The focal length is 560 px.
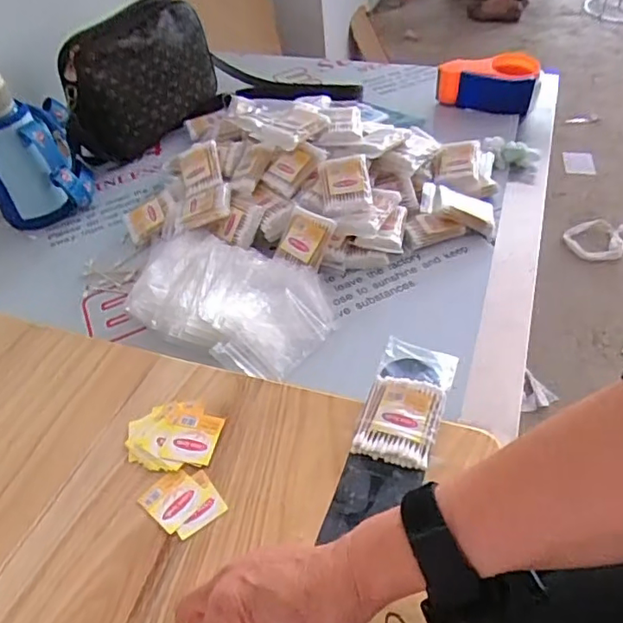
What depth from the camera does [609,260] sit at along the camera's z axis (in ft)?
4.302

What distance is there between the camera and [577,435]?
0.277 m

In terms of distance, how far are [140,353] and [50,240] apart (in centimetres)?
33.1

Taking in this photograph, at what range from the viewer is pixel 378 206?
66.1 cm

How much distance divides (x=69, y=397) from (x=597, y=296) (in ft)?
3.637

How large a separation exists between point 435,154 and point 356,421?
0.437 meters

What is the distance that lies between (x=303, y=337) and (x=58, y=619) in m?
0.326

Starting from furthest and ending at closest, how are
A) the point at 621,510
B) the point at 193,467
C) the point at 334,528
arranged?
the point at 193,467
the point at 334,528
the point at 621,510

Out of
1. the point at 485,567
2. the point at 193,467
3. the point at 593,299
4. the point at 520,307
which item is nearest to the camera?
the point at 485,567

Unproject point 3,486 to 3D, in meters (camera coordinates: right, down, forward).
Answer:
(-0.248, 0.141, 0.451)

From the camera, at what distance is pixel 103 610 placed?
0.379 metres

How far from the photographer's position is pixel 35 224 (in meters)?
0.778

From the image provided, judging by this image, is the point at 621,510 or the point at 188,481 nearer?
the point at 621,510

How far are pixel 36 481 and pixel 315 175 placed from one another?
0.453 m

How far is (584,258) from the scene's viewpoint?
1.329 m

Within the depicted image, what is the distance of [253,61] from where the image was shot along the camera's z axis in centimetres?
113.7

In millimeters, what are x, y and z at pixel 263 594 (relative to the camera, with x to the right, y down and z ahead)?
(-26, 155, 305)

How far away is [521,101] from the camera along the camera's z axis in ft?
2.842

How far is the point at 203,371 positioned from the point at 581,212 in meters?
1.293

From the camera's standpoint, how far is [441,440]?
17.34 inches

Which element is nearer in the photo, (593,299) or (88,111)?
(88,111)

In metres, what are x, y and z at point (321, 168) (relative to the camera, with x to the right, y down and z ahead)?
(0.012, -0.176, 0.682)

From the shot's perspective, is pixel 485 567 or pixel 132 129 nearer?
pixel 485 567
